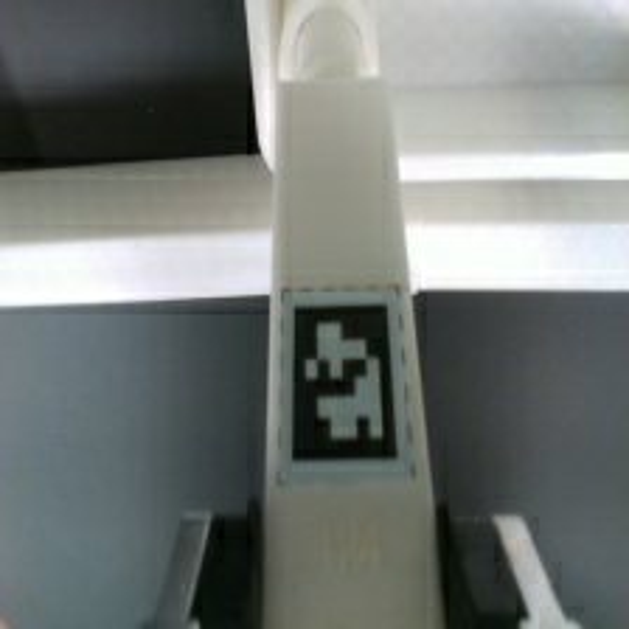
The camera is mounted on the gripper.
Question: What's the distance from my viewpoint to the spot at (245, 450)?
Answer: 28.9 cm.

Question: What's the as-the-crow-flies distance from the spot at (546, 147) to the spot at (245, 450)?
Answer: 20.0 cm.

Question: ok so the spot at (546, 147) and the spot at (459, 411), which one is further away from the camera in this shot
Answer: The spot at (459, 411).

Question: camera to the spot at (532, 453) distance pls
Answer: 27.9 cm.

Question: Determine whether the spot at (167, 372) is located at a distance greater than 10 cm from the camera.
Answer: Yes.

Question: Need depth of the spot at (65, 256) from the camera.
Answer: 18.0 cm.

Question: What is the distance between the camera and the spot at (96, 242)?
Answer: 17.8 cm.

